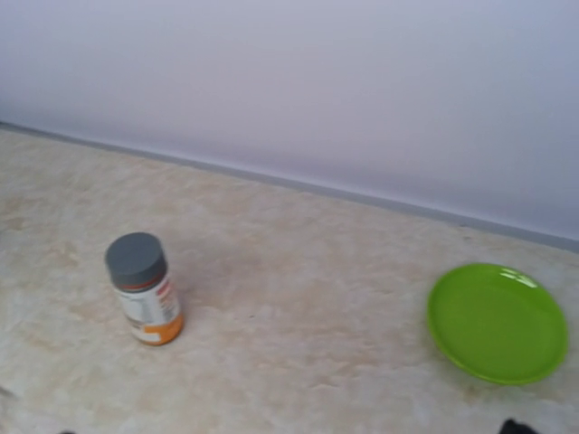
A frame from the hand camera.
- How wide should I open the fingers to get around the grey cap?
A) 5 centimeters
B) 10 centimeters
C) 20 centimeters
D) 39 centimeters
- A
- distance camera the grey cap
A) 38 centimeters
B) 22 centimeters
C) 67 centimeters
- A
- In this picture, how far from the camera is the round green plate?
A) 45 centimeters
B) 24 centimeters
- A
